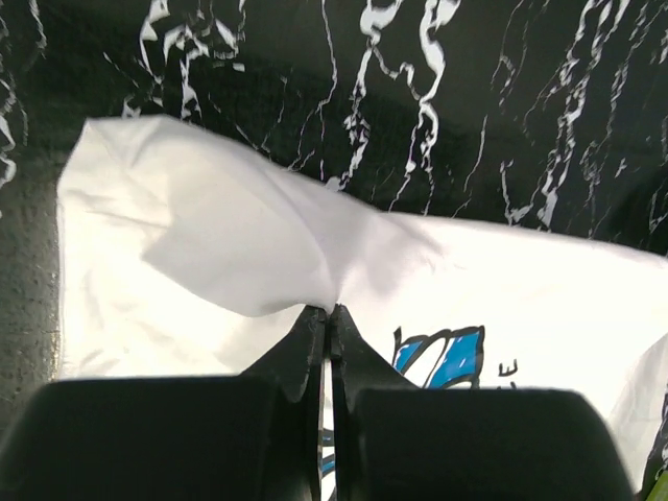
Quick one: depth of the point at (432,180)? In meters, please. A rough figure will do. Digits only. 0.29
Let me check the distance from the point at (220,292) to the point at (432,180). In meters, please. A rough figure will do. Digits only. 0.16
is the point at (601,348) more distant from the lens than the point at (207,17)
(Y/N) Y
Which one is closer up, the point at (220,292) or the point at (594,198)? point at (220,292)
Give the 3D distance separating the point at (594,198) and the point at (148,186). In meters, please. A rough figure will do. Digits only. 0.35
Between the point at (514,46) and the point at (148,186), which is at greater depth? point at (514,46)
